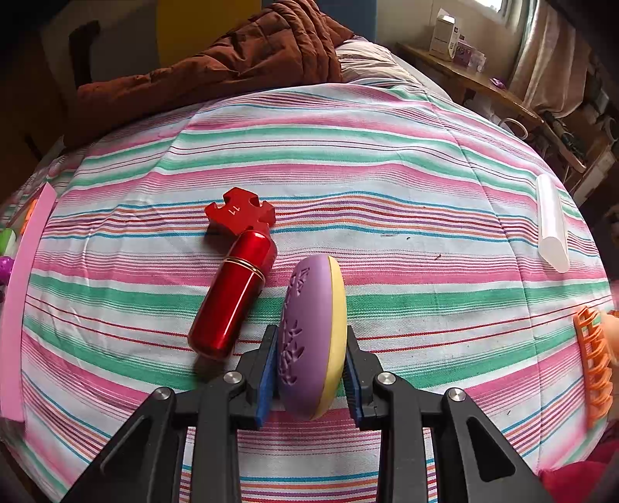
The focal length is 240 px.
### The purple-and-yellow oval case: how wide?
Around 0.029 meters.

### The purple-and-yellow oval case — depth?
Around 0.087 meters.

